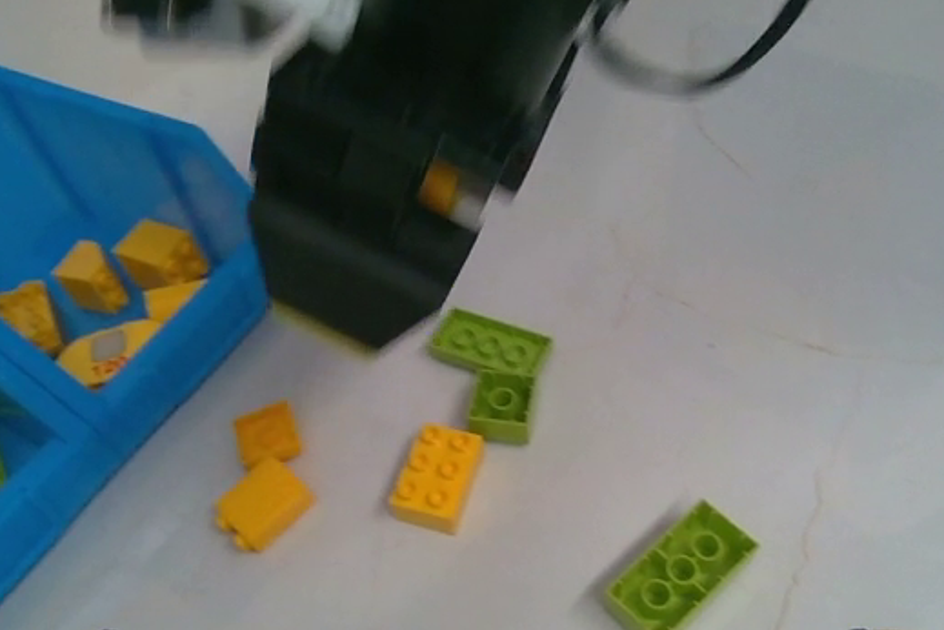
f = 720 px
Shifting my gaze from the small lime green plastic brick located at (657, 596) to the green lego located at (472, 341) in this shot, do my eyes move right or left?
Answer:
left
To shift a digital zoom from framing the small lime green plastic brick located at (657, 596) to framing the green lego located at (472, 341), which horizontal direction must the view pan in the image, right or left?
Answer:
left
